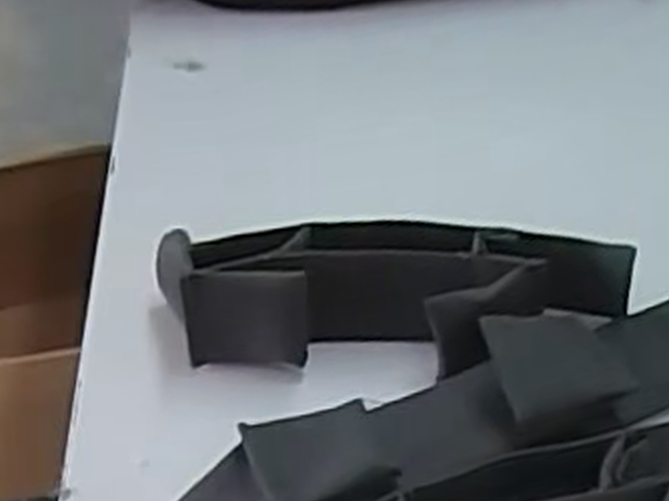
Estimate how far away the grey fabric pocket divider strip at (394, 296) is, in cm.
47.3
